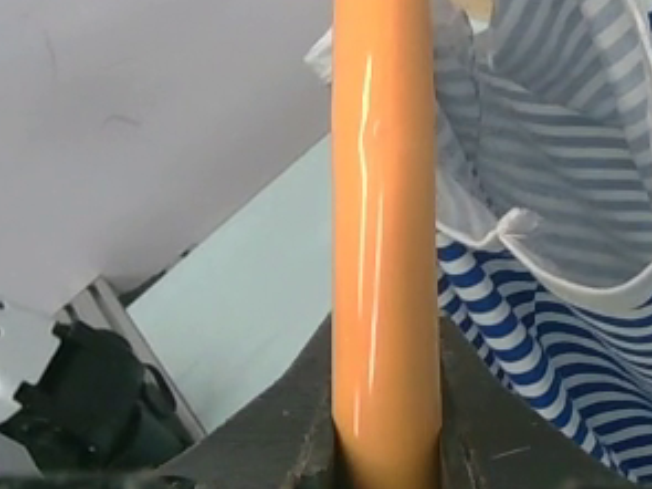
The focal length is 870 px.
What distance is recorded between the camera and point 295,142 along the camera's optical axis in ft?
3.136

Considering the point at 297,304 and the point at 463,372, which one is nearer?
the point at 463,372

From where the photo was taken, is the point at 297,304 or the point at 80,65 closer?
the point at 297,304

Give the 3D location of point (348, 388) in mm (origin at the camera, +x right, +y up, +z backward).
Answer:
(3, -15, -94)

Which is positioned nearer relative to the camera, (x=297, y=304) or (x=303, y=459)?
(x=303, y=459)

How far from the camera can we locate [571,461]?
8.0cm

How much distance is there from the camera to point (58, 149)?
842mm

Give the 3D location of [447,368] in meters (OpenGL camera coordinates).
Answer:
(0.015, -0.016, -0.109)

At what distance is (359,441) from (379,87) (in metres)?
0.039

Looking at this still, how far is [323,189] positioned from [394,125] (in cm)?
72.1

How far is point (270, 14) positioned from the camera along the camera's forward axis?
0.886m

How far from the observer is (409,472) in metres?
0.092

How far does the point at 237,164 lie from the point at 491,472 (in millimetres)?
871

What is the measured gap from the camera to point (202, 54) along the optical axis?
0.868 meters

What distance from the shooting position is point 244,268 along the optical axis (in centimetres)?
79.4

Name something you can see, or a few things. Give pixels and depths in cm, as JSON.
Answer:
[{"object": "orange bar", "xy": [385, 127], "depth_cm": 9.7}]

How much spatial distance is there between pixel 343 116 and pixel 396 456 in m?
0.038

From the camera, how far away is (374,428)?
0.301 ft
